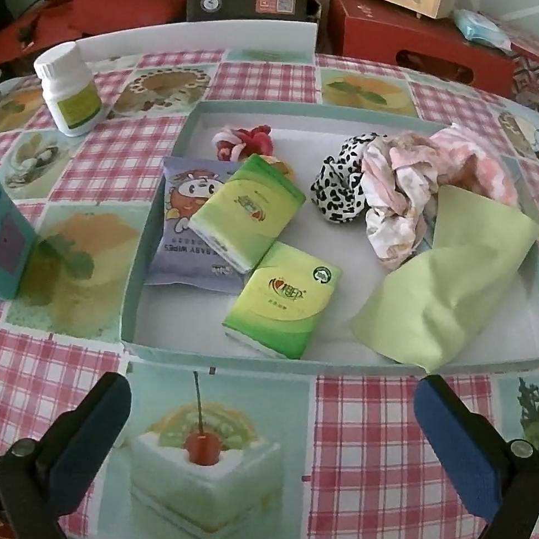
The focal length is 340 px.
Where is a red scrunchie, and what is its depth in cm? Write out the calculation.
Position in the image: (244, 141)
Opposite edges: (214, 146), (272, 140)
Size in the image = √((272 − 214)² + (146 − 140)²) = 58 px
Actual size ≈ 4.6 cm
Depth = focal length × actual size / size in the image = 340 × 4.6 / 58 = 27.0 cm
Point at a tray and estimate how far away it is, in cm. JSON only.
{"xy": [263, 365], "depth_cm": 18.5}
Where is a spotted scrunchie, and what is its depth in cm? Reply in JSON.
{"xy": [341, 190], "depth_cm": 23.5}
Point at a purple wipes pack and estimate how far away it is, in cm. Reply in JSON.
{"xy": [183, 230], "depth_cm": 20.8}
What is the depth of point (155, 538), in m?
0.139
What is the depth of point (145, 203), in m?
0.258
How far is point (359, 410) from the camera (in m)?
0.181
